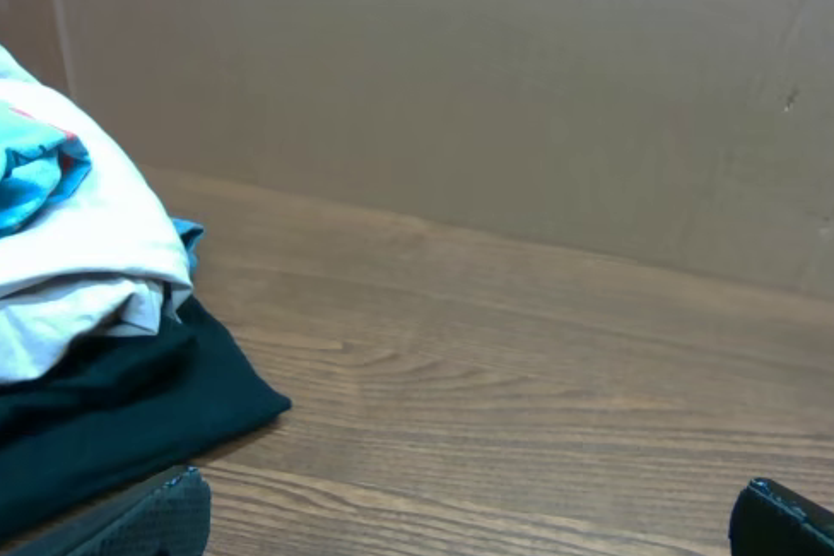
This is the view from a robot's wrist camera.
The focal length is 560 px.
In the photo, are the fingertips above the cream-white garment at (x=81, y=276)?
no
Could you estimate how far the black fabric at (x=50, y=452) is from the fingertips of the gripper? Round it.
approx. 24cm
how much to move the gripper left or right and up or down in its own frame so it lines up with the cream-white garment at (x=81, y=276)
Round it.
left by 18cm / down by 3cm
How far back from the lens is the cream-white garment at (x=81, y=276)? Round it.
approx. 25cm
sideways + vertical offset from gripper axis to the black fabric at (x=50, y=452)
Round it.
left by 19cm / down by 9cm
